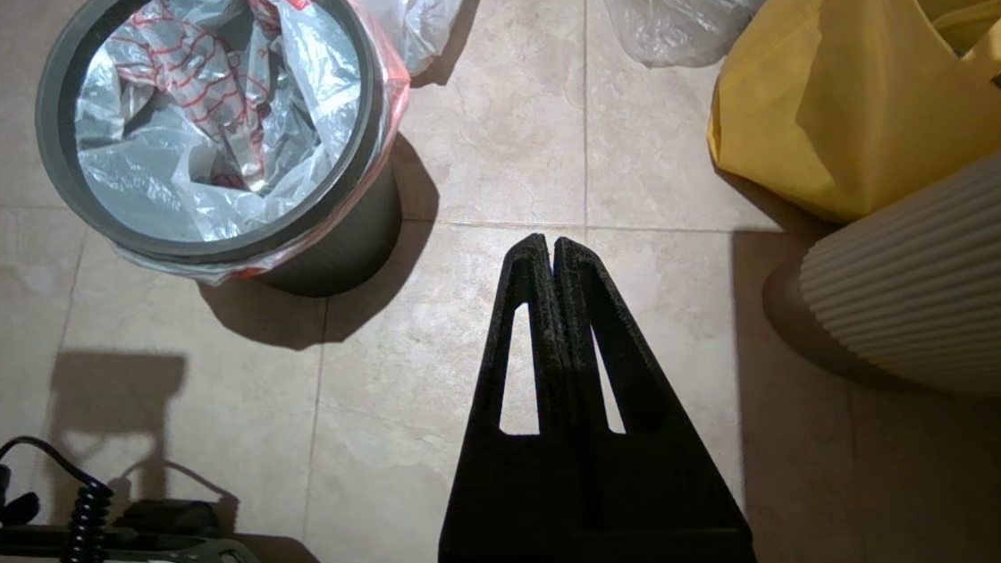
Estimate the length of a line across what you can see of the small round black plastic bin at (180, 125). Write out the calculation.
True size ≈ 26.3 cm
Opposite edges: (36, 125), (381, 125)
Size in pixels = 381 − 36 = 345 px
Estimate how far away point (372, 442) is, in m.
0.642
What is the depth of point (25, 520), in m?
0.458
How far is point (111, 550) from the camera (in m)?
0.392
